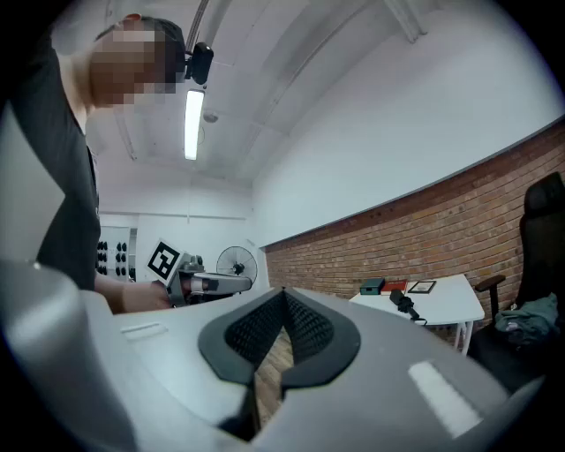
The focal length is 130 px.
Determine the additional camera distance of point <358, 286> over point <181, 263>. Report lengths in feet. approx. 3.2 feet
What distance is point <370, 268> from the camera at? Report lengths in feet. approx. 3.6 feet
Is point <251, 240> in front of point <328, 113>, as seen from the camera? no
Length of the straight line joining point <181, 263> and point <370, 268>? Report lengths in feet. approx. 4.5 feet
What's the depth to point <272, 151>? Report lengths in feet. approx. 8.0 feet
